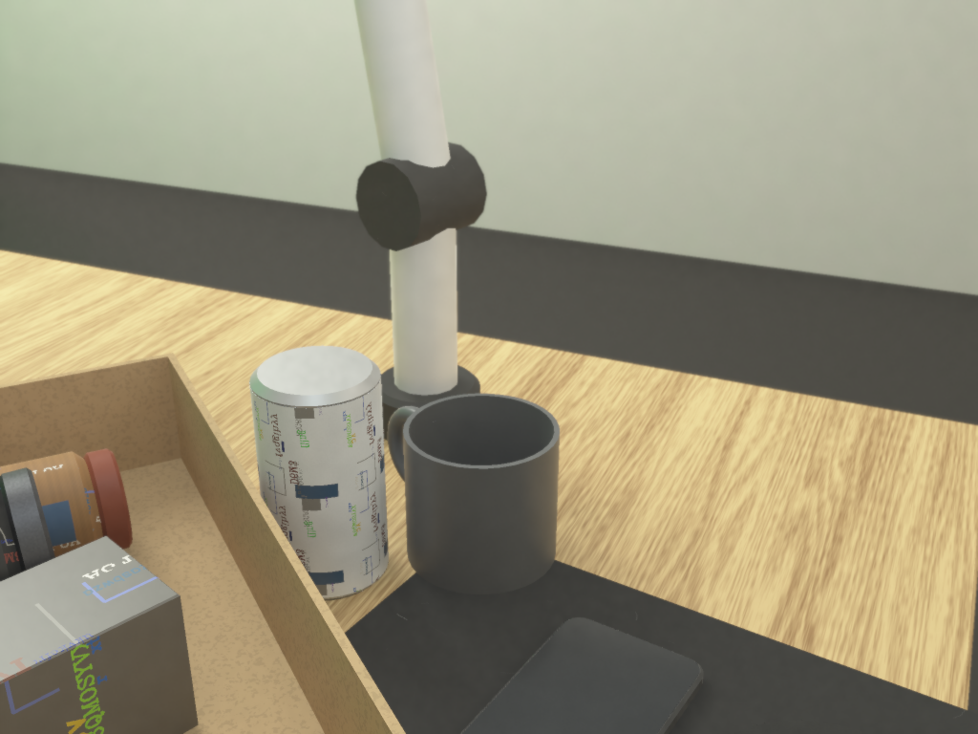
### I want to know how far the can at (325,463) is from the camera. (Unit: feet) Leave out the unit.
1.8

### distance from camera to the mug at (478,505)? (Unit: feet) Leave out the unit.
1.9

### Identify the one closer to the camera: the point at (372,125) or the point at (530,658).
point at (530,658)

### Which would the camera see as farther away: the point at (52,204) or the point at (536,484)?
point at (52,204)

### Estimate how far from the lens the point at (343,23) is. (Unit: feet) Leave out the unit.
10.0

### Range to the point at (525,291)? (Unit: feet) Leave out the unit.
8.9

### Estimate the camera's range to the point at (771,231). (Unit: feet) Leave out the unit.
9.3

